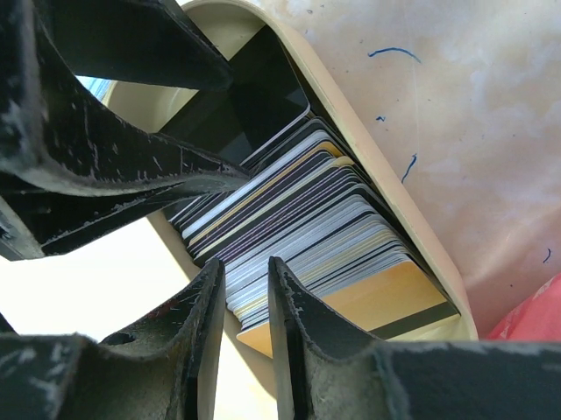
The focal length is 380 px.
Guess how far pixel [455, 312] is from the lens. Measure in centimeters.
16.0

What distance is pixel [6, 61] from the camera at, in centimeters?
4.7

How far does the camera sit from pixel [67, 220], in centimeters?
10.7

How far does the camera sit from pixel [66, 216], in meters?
0.107

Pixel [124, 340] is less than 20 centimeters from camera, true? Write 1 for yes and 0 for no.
1

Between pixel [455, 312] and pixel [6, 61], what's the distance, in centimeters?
16.8

